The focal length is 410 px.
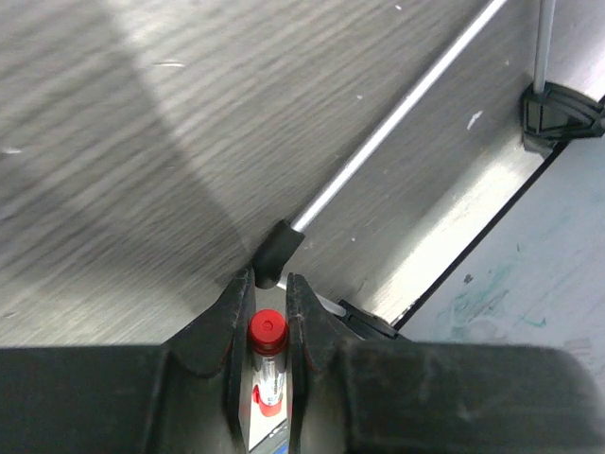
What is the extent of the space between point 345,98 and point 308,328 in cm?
7.2

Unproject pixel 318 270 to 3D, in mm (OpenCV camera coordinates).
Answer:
(7, 20, 188)

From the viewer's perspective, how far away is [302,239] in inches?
5.82

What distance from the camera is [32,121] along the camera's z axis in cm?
6.9

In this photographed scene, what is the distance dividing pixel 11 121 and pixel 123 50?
0.023 metres

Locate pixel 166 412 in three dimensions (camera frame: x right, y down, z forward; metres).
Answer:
(-0.013, 0.018, 0.038)

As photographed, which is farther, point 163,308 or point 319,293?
point 319,293

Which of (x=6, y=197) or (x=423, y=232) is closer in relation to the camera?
(x=6, y=197)

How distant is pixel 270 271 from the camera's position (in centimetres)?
14.8

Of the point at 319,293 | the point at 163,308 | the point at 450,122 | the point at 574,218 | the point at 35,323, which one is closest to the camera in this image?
the point at 35,323

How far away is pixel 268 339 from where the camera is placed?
105mm

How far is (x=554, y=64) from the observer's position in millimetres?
228

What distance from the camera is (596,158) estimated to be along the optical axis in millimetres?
237

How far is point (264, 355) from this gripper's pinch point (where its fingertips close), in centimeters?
4.3

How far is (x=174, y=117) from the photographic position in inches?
3.50

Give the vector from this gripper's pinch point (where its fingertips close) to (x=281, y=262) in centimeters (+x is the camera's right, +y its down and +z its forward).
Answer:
(0.5, -0.6, -0.1)

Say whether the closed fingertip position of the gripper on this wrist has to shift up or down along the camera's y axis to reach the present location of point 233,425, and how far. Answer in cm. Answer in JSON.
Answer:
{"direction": "down", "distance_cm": 1.8}

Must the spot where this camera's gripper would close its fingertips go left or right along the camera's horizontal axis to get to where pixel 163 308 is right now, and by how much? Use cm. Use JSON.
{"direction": "left", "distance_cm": 3.1}

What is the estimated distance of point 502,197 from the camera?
334 mm

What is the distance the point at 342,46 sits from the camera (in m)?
0.111

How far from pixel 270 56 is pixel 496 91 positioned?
0.476 ft

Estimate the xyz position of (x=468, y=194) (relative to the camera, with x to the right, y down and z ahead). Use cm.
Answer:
(10.7, -2.1, 27.2)

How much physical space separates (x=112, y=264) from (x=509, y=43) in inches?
7.04

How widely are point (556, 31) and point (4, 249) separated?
0.241 meters

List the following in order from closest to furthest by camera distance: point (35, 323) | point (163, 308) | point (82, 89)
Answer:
point (82, 89) → point (35, 323) → point (163, 308)

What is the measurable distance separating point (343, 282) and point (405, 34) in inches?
5.03

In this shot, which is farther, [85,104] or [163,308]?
[163,308]
